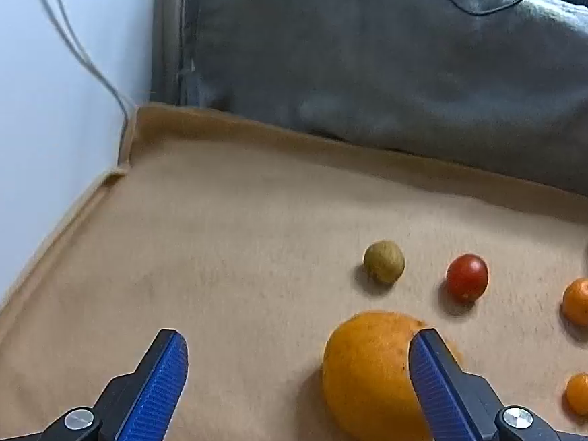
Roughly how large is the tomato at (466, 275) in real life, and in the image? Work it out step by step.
Physical span ≈ 3.3 cm
Endpoints: (466, 253), (466, 303)
Apparent span = 303 − 253 = 50 px
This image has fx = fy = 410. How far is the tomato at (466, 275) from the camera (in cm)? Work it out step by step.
Depth = focal length × physical span ÷ apparent span = 410 × 3.3 ÷ 50 = 27.1 cm
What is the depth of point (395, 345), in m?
0.174
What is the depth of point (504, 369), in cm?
22.7
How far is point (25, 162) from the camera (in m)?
0.205
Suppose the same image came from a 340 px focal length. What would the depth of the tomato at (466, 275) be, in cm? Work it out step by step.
Depth = focal length × physical span ÷ apparent span = 340 × 3.3 ÷ 50 = 22.4 cm
